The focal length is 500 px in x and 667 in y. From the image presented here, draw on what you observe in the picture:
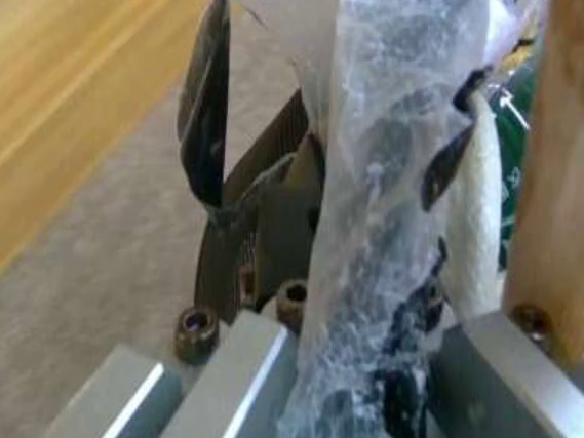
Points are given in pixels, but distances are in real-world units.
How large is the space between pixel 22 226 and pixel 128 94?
112 mm

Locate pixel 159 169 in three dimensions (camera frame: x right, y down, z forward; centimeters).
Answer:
(-11.0, -3.1, 41.0)

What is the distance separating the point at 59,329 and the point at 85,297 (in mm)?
25

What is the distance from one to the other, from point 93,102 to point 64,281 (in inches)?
4.23

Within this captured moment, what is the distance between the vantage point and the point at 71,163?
381 millimetres

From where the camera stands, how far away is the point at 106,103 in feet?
1.30

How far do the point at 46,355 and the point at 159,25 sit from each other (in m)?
0.23

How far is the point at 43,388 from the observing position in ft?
1.16

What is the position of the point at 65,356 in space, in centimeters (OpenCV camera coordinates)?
(-16.5, 7.5, 36.2)

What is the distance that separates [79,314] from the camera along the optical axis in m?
0.37

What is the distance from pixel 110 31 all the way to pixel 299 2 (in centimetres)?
31.9

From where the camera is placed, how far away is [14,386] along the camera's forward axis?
348 millimetres

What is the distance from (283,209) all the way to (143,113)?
0.34m

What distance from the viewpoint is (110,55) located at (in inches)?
15.76

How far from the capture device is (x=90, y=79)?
1.257 feet

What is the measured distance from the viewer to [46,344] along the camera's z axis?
362 millimetres

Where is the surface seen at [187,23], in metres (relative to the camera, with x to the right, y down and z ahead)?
(-0.096, -0.134, 0.444)

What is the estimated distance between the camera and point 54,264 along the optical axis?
383 millimetres
